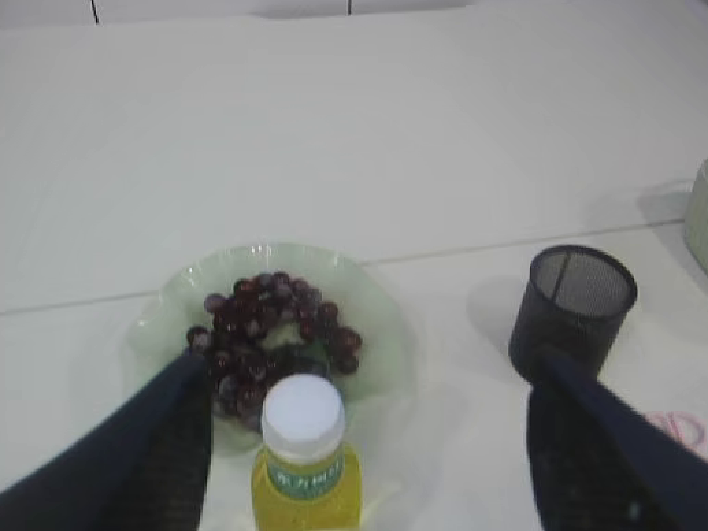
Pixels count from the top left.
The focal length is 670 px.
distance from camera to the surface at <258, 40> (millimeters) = 996
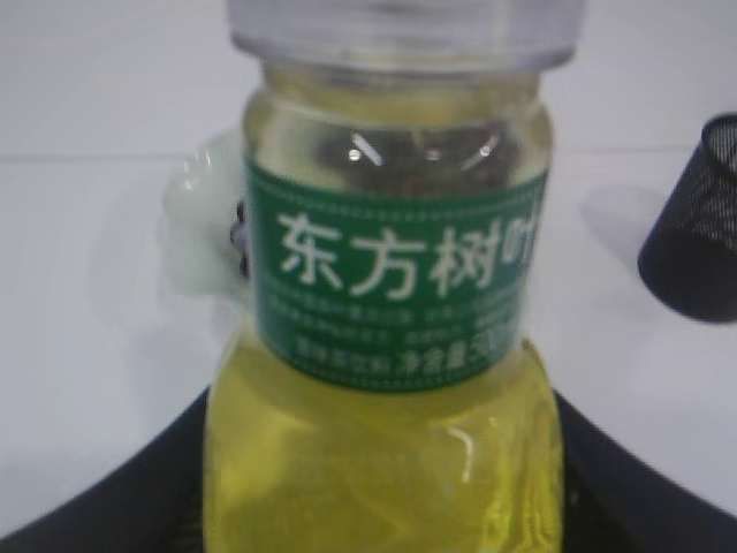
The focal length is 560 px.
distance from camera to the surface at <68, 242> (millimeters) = 390
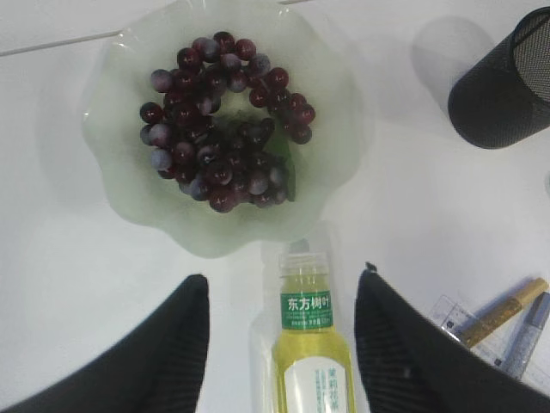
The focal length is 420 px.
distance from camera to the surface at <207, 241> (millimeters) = 327
